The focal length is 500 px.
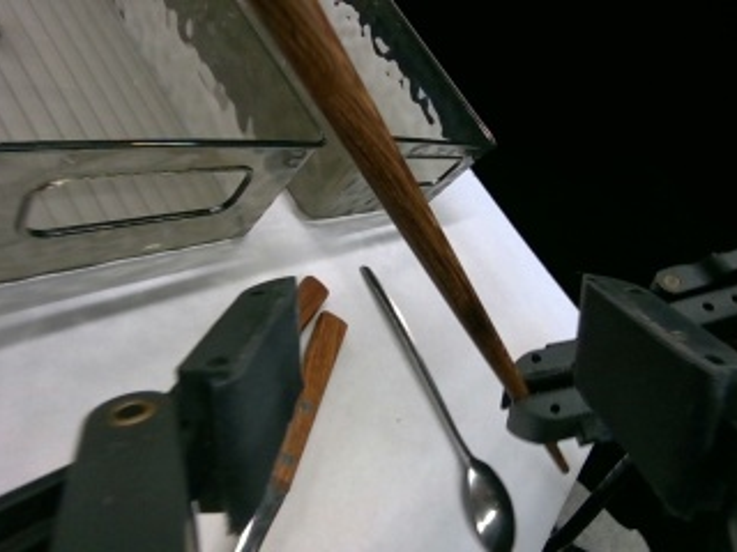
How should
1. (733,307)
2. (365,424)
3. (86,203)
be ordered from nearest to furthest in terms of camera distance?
(733,307) < (86,203) < (365,424)

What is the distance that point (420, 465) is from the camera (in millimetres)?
261

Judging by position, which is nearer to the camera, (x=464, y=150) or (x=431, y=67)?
(x=464, y=150)

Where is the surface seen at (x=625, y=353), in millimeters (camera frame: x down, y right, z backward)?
(13, 45, -84)

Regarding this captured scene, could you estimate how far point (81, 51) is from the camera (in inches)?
10.75

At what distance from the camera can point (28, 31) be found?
259 mm

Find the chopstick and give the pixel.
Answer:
(408,194)

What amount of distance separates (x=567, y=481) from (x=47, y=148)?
1.124 ft

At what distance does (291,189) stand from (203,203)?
0.06 m

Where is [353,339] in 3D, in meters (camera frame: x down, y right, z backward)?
(0.036, -0.008, -0.282)

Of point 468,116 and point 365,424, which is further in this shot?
point 468,116

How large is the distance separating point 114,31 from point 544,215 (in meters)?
0.98

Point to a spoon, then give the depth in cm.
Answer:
(470, 484), 27.4 cm

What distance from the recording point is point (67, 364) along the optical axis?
18.8cm

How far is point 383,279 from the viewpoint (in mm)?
327

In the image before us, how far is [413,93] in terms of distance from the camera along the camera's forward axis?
40.8cm

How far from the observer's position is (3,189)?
0.481ft

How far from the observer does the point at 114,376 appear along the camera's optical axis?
19.5cm

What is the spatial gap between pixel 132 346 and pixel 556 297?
1.254ft
